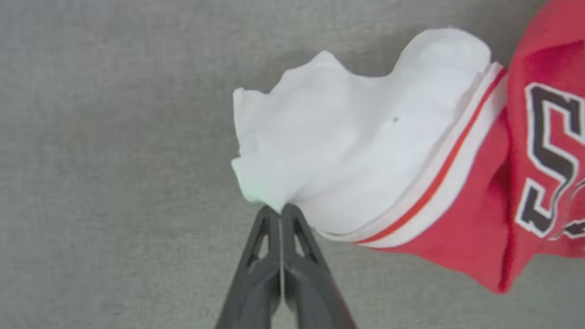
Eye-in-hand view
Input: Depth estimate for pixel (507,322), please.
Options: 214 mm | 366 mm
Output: 214 mm
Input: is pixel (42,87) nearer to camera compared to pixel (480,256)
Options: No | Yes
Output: No
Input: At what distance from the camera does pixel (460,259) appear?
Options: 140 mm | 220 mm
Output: 140 mm
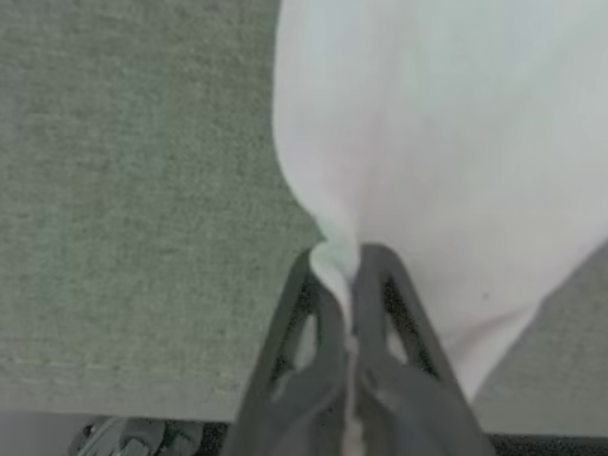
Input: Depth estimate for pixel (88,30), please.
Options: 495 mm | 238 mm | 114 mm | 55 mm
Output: 114 mm
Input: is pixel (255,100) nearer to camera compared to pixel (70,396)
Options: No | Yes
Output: Yes
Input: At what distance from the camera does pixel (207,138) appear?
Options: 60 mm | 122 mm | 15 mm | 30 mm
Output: 122 mm
